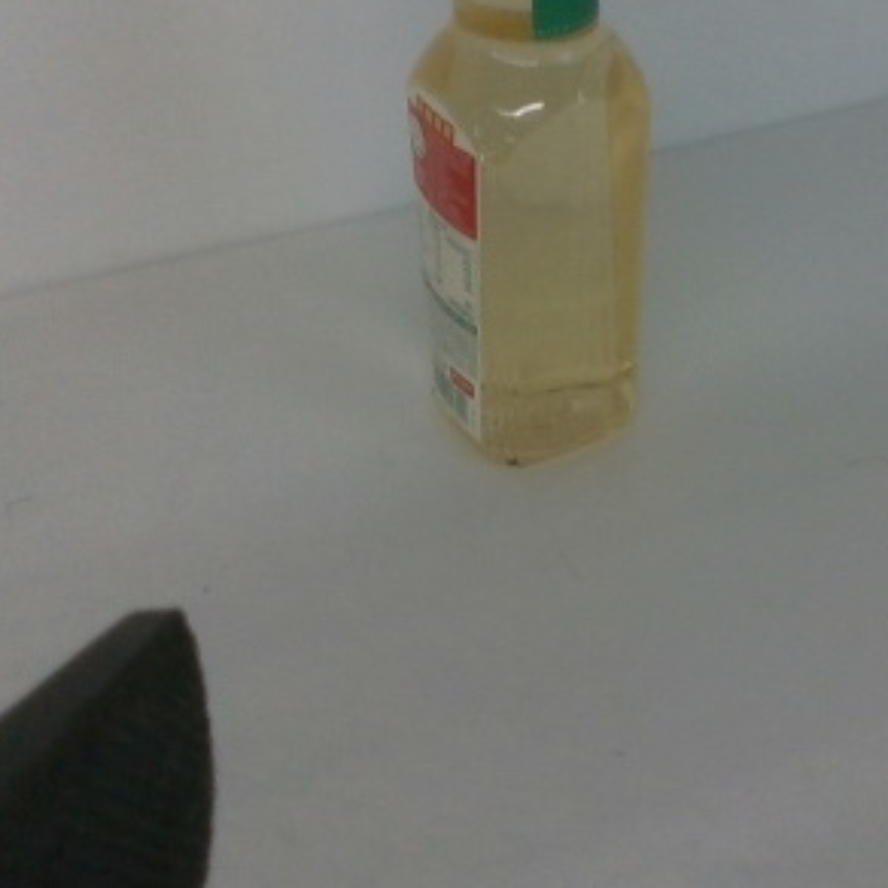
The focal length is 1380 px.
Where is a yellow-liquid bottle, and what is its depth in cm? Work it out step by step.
Position in the image: (527, 156)
Opposite edges: (409, 129), (649, 129)
Size in pixels = 649 − 409 = 240 px
Actual size ≈ 7.0 cm
Depth = focal length × actual size ÷ size in pixels = 1380 × 7.0 ÷ 240 = 40.2 cm
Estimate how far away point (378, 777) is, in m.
0.36
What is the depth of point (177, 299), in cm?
54.6
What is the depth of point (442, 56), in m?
0.39
